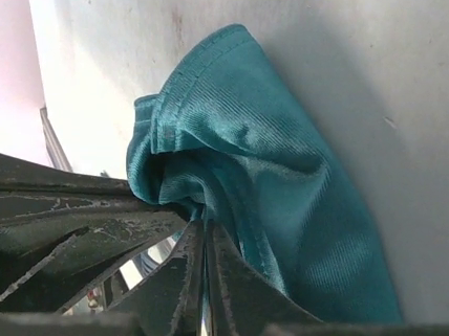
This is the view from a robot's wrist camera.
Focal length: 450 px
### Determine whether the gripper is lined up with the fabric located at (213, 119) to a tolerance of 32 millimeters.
No

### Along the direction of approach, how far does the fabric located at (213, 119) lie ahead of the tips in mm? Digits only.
6

